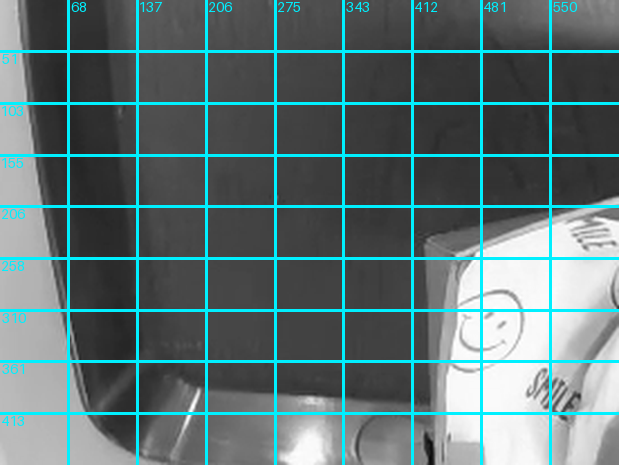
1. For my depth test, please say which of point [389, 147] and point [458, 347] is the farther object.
Point [389, 147]
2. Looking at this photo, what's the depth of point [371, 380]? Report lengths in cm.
Approximately 29 cm
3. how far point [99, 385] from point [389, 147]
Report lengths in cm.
Approximately 14 cm
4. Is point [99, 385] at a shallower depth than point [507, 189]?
No
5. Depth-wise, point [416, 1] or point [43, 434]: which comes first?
Point [416, 1]
